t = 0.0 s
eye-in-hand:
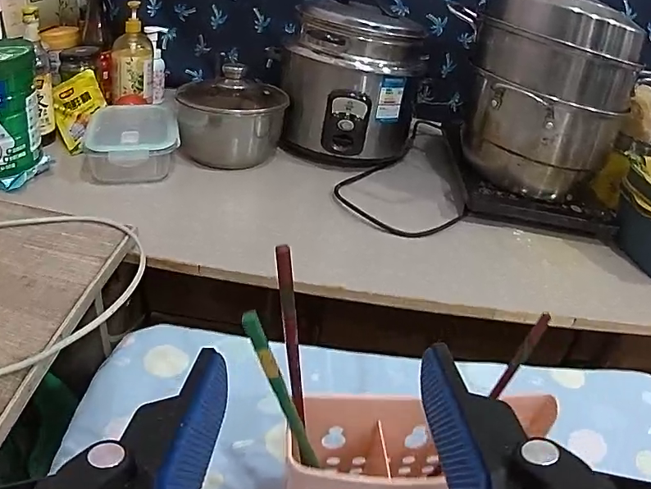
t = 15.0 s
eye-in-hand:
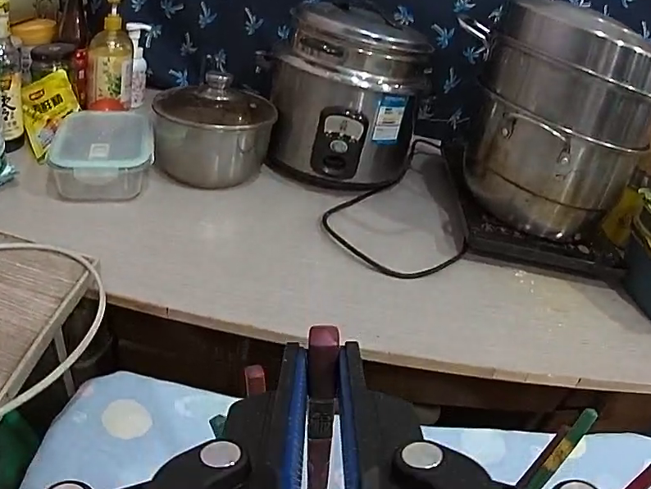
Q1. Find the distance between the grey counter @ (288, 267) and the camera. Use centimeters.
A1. 60 cm

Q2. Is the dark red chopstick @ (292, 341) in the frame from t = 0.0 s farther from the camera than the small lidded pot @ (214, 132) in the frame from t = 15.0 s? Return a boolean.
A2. false

